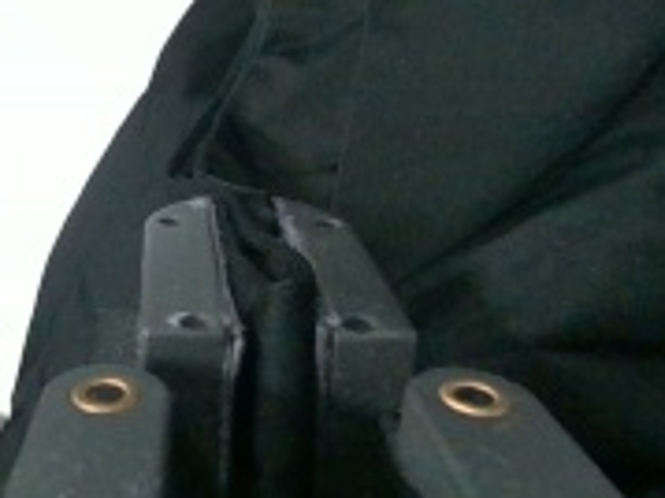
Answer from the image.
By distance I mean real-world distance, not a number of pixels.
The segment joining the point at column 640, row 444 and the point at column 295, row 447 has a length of 5.8 centimetres.
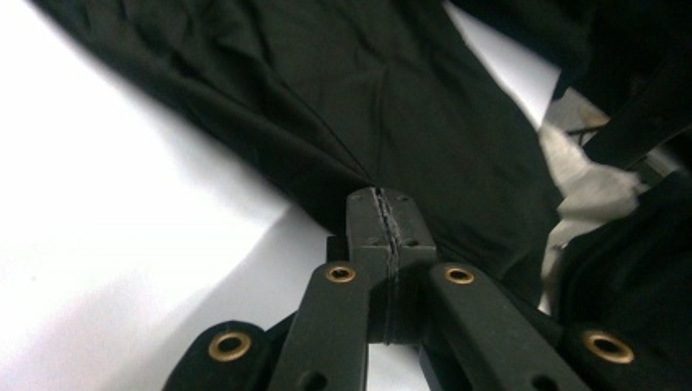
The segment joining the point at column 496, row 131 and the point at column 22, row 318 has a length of 20.3 centimetres.
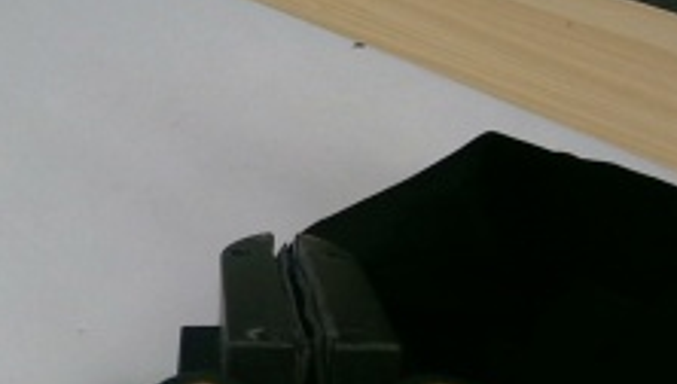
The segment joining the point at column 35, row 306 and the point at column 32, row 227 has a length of 2.7 centimetres.
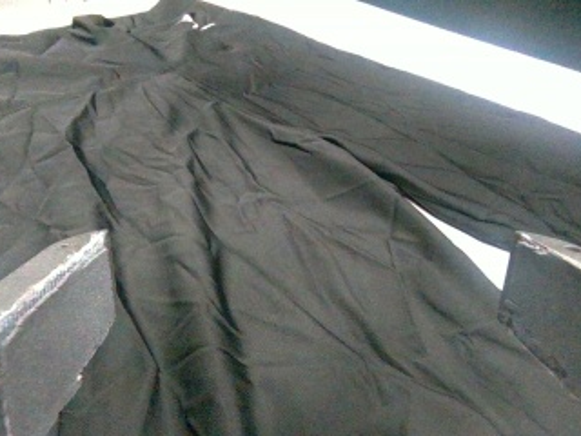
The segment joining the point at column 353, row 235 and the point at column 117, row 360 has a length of 12.4 centimetres.
